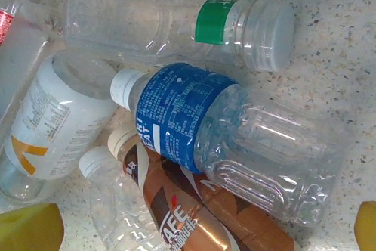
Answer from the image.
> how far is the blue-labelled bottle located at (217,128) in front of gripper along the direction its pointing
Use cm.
About 7.0 cm.
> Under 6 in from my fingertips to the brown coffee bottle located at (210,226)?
Yes.
